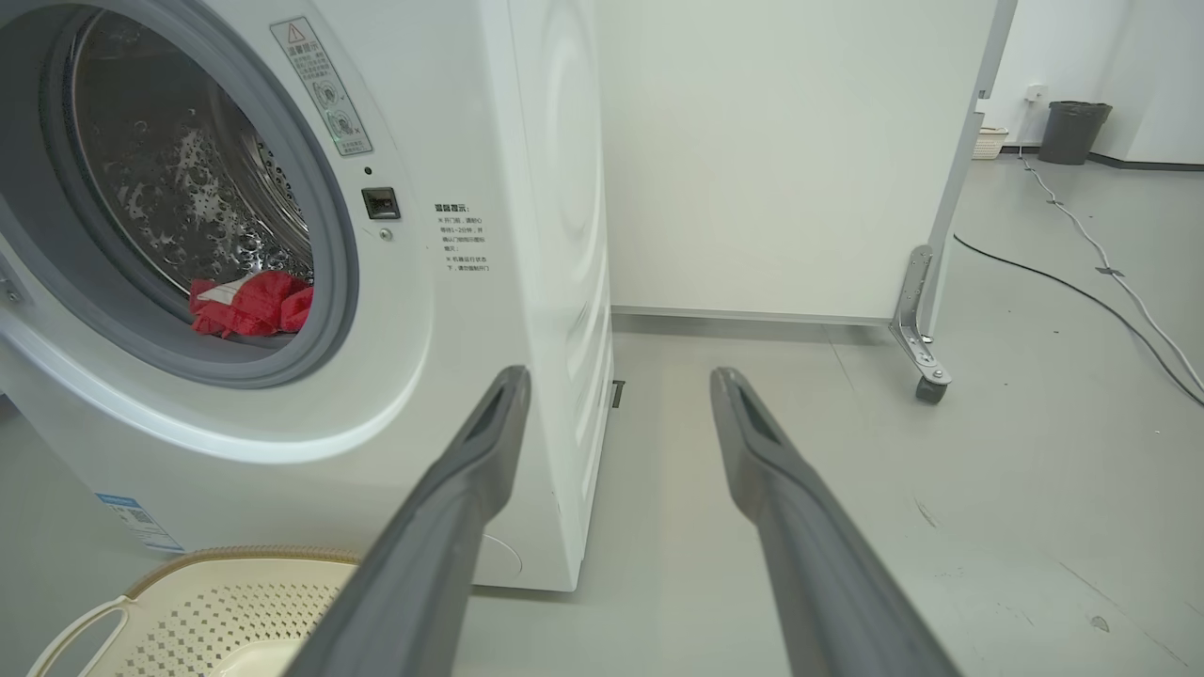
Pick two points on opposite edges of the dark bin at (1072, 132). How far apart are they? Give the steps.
Real size ≈ 22.9 cm
Edges: (1046, 126), (1095, 137)
Size in pixels = √((1095 - 1046)² + (137 - 126)²) = 50 px
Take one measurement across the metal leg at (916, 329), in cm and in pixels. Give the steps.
Real size ≈ 24.5 cm
Edges: (908, 266), (927, 401)
Size in pixels = √((927 - 908)² + (401 - 266)²) = 136 px
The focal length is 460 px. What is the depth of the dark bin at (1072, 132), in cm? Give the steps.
Distance from the camera = focal length × real size / size in pixels = 460 × 22.9 / 50 = 210.7 cm
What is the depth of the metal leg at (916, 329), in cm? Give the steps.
Distance from the camera = focal length × real size / size in pixels = 460 × 24.5 / 136 = 82.9 cm
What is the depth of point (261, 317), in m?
0.429
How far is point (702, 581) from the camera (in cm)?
53.0
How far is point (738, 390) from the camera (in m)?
0.094
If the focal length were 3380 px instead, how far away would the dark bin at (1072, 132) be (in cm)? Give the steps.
Distance from the camera = focal length × real size / size in pixels = 3380 × 22.9 / 50 = 1548.0 cm
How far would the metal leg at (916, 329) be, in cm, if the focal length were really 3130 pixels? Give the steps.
Distance from the camera = focal length × real size / size in pixels = 3130 × 24.5 / 136 = 563.9 cm
